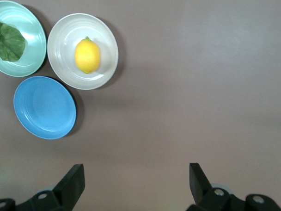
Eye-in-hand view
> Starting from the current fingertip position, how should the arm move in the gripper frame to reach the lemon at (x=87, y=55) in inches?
left by 5.5 inches, then up by 5.4 inches, then forward by 11.7 inches
